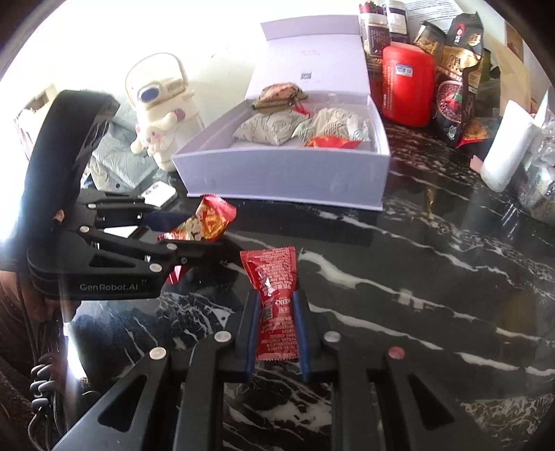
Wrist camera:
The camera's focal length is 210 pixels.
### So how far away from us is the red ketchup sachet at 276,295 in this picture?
12.1 cm.

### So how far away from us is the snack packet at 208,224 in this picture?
16.8 cm.

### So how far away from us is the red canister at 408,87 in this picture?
24.1 cm.

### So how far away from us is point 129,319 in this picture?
15.5 cm.

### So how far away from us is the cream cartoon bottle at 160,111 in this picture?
22.0 cm.

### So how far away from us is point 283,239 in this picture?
18.5 cm.

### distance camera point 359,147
22.7 cm.

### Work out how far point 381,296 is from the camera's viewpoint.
13.6 cm.

